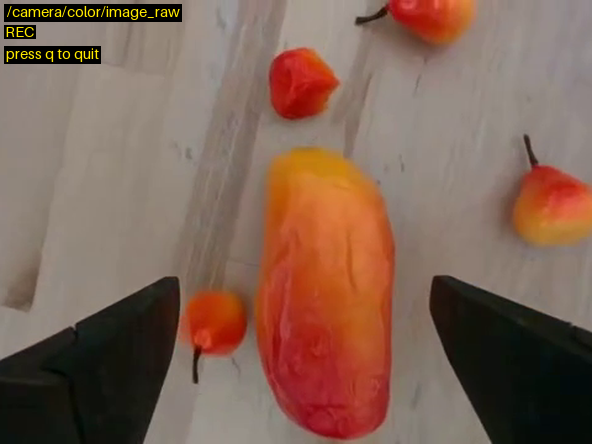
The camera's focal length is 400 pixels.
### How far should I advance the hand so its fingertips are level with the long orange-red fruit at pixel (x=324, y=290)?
Around 33 mm

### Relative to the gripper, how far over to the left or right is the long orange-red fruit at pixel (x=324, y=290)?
11 mm to the right

